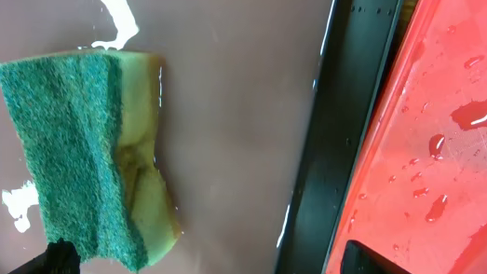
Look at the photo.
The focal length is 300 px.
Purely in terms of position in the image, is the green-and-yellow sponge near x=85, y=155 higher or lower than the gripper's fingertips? Higher.
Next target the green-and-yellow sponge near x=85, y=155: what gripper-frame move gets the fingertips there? Left 0.051 meters, then up 0.016 meters, then forward 0.041 meters.
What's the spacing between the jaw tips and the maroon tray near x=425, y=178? Approx. 0.111 meters.
